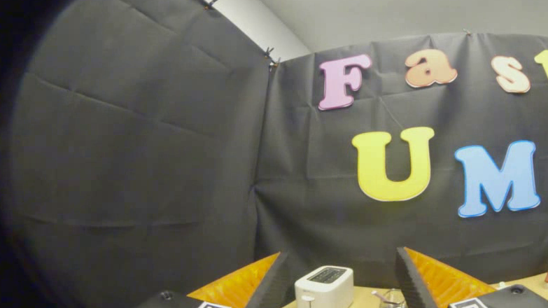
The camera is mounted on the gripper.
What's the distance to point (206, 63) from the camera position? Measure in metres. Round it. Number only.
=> 1.00
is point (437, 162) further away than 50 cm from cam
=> Yes
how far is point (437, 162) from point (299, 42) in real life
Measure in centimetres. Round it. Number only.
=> 245
